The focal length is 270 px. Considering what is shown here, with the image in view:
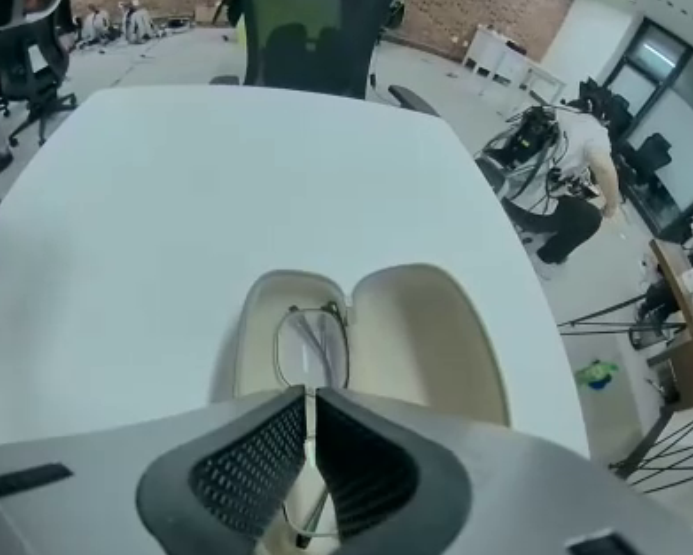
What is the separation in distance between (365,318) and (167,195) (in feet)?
0.690

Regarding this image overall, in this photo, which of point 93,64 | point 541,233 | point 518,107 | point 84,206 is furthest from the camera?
point 518,107

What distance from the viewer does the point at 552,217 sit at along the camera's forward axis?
48.10 inches

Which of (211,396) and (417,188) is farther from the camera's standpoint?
(417,188)

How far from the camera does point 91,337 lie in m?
0.139

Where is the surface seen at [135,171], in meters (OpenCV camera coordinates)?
(-0.216, -0.109, 0.214)

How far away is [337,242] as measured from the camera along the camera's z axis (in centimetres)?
23.8

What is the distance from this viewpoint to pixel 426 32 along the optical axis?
3321 millimetres

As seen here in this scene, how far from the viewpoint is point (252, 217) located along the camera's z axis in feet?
0.743

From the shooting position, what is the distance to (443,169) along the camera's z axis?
350 millimetres

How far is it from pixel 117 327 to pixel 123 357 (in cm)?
2.3

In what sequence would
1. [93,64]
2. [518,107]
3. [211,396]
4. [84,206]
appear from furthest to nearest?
[518,107] → [93,64] → [84,206] → [211,396]

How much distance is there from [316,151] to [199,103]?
190 millimetres

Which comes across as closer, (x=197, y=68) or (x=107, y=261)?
(x=107, y=261)

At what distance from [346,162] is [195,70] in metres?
2.648

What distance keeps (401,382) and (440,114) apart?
2862 millimetres

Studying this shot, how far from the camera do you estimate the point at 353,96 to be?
0.887m

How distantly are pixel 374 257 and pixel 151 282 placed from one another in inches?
7.36

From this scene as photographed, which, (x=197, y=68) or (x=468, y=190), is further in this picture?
(x=197, y=68)

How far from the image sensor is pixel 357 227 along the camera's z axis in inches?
9.96

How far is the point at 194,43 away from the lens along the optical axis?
2110 millimetres

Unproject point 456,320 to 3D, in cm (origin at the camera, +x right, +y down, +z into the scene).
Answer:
(7.0, 2.7, 16.8)

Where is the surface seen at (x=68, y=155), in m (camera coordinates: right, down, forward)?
(-0.321, -0.141, 0.197)
